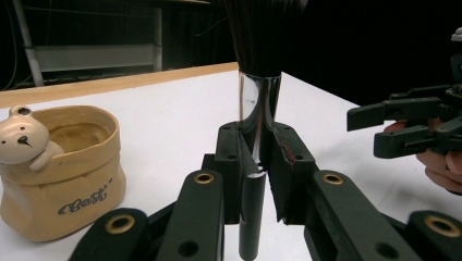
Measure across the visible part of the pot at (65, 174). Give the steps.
True size ≈ 10.0 cm
Edge pixels: (52, 108), (68, 235)
Size in pixels = sqrt((68 - 52)^2 + (235 - 108)^2) = 128 px
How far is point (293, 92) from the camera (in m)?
0.527
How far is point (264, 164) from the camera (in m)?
0.101
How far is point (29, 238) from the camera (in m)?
0.167
